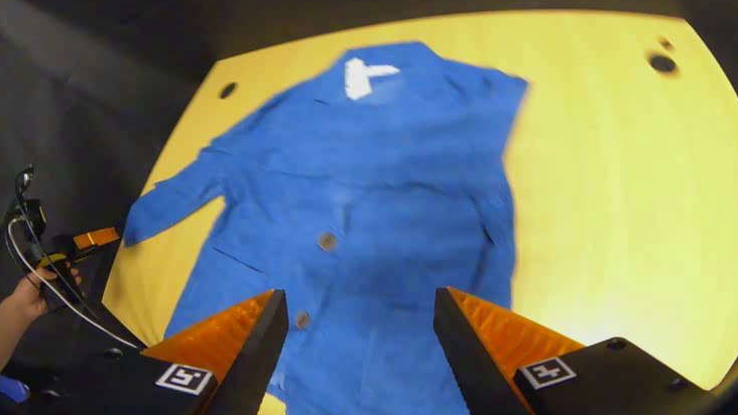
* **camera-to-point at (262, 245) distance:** 0.42 meters.
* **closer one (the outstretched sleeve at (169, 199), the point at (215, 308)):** The point at (215, 308).
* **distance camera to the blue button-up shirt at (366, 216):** 0.38 meters.
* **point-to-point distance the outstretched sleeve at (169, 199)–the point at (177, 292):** 0.22 meters.
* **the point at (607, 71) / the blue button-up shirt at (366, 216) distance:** 0.41 meters.
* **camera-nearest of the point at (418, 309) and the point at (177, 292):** The point at (418, 309).
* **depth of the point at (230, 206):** 0.48 meters.
